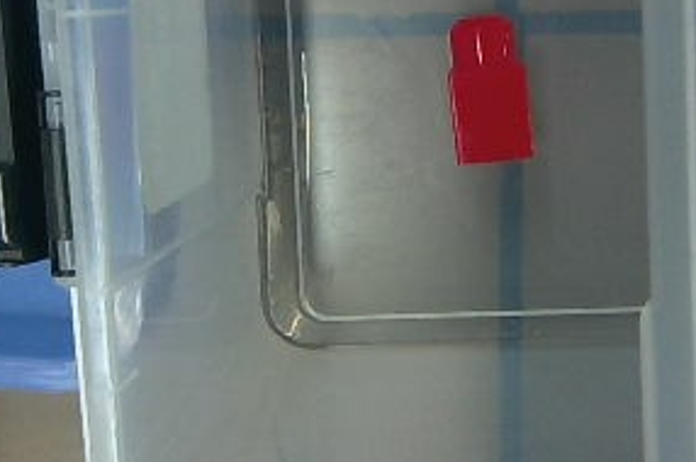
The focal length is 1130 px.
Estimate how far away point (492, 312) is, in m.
0.486
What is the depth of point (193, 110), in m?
0.390
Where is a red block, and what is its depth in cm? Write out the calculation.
Location: (487, 79)
Edge pixels: (482, 18), (495, 161)
Size in the image = √((495 − 482)² + (161 − 18)²) = 144 px
Real size ≈ 5.7 cm
Distance = focal length × real size ÷ size in the image = 1130 × 5.7 ÷ 144 = 44.7 cm
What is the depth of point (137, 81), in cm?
33.8
